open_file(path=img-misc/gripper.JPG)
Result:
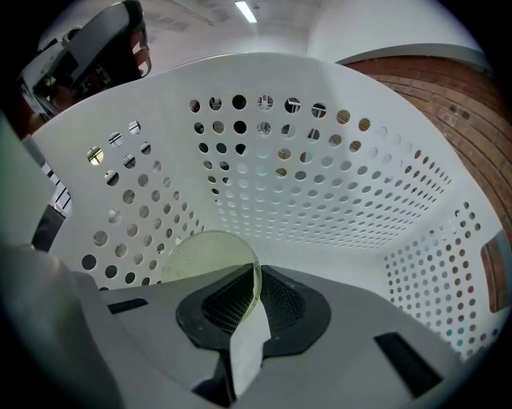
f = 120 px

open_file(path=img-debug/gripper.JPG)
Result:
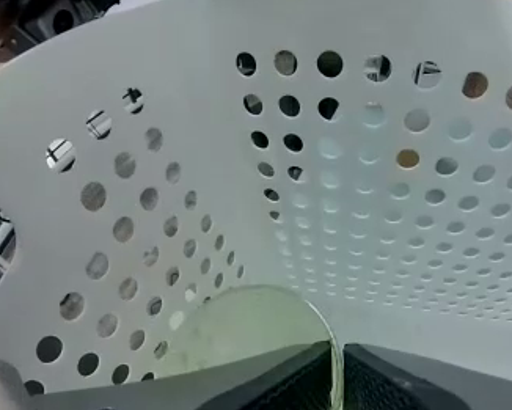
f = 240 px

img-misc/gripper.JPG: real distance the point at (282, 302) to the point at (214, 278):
5.3 centimeters
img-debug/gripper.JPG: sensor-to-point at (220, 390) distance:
6.5 centimeters
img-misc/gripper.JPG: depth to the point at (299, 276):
8.1 centimeters
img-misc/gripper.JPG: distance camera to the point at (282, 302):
7.4 centimeters
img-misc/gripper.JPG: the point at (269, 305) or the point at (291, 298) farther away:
the point at (269, 305)
